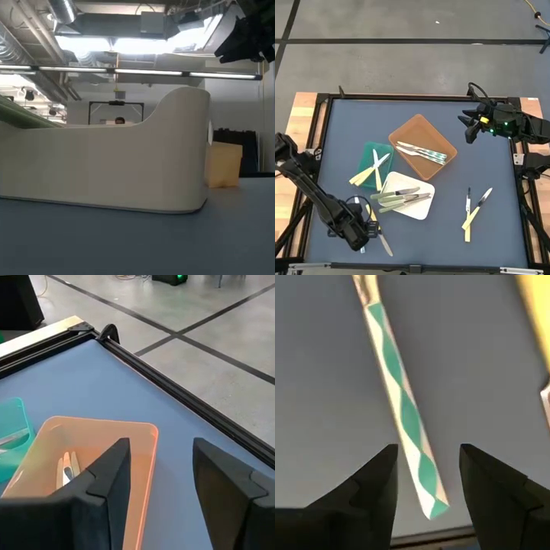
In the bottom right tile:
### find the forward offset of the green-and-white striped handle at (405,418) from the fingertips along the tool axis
0.9 in.

